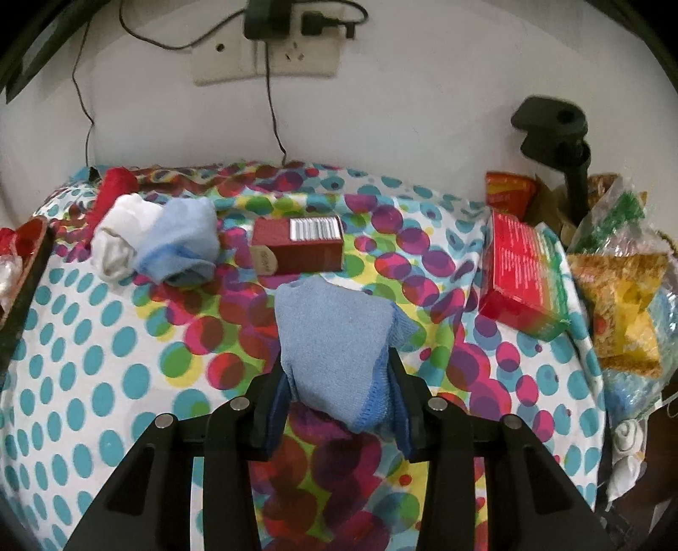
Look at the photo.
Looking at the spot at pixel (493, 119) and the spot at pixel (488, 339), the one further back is the spot at pixel (493, 119).
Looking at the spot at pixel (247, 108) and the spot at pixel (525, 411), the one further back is the spot at pixel (247, 108).
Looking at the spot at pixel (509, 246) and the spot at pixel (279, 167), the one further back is the spot at pixel (279, 167).
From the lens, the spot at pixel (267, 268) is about 17.3 cm away.
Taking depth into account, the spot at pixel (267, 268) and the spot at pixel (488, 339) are 16.1 cm apart.
